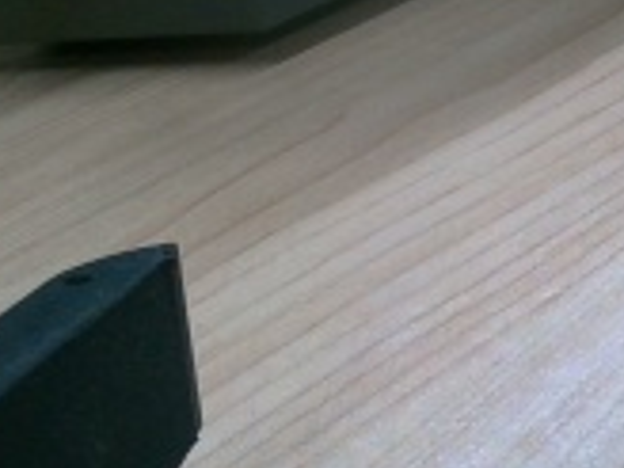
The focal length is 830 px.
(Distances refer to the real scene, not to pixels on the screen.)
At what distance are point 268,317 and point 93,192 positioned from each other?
4.3 cm

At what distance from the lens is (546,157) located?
0.127 m

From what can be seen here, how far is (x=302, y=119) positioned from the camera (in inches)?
5.76

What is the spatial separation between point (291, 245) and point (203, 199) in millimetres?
19

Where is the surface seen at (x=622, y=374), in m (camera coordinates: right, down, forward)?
(0.037, 0.017, 0.095)

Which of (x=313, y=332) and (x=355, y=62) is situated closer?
(x=313, y=332)

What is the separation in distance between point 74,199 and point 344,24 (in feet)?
0.206

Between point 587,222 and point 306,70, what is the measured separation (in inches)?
2.59

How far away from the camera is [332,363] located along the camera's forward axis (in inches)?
4.16

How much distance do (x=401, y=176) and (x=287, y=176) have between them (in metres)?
0.018

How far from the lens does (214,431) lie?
0.333ft

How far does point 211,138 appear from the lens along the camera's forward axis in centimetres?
14.7

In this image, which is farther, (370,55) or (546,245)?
(370,55)

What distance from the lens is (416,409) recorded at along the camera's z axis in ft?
0.321

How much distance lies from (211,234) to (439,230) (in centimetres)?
3.4

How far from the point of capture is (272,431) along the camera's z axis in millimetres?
100

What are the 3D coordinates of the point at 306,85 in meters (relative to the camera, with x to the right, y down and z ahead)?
(-0.001, -0.027, 0.154)

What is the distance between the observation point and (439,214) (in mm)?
122

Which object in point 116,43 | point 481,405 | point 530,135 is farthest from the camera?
point 116,43

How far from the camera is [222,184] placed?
13.7 centimetres

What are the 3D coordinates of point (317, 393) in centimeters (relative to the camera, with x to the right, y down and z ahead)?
(0.1, 1.9, 10.3)

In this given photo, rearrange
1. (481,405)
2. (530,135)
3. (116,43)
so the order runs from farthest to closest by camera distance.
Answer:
(116,43)
(530,135)
(481,405)

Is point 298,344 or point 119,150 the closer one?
point 298,344
